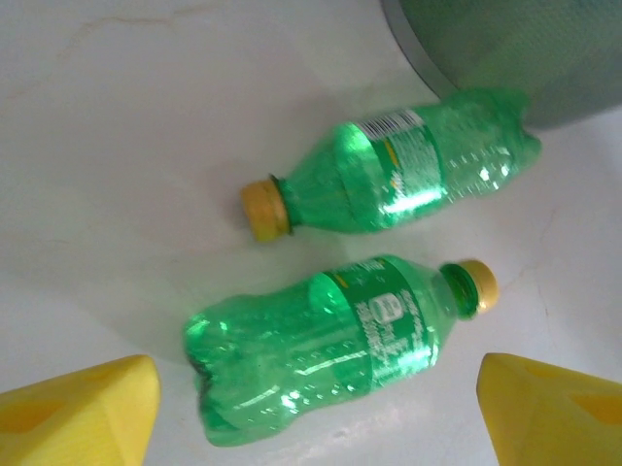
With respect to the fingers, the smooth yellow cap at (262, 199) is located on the left.
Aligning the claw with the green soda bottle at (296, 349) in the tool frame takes 0.3 inches to the left and 1.5 inches down.
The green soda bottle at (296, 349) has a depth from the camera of 6.1 inches.
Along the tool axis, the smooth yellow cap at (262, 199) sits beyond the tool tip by 4.0 inches.
